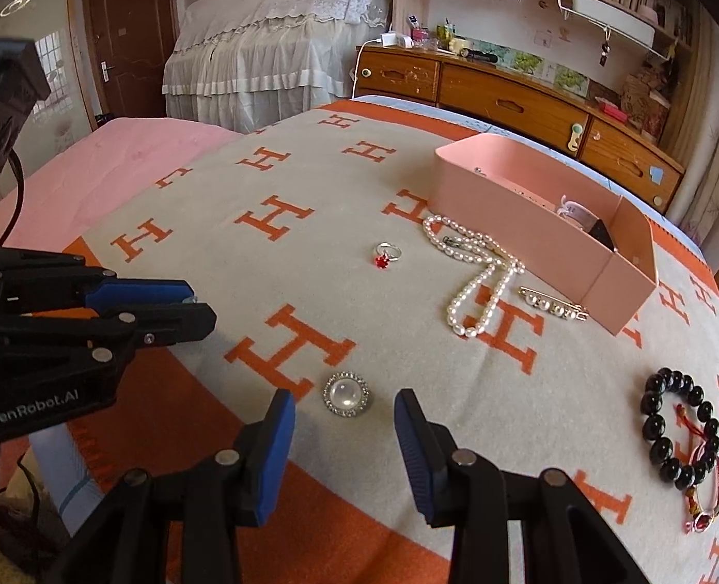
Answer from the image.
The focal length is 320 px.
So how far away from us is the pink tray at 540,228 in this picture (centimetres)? It's about 17.2 centimetres away.
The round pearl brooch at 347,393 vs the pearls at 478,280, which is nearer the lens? Looks like the round pearl brooch.
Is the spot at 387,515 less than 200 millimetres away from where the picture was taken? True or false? True
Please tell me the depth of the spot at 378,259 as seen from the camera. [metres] Depth: 0.189 metres.
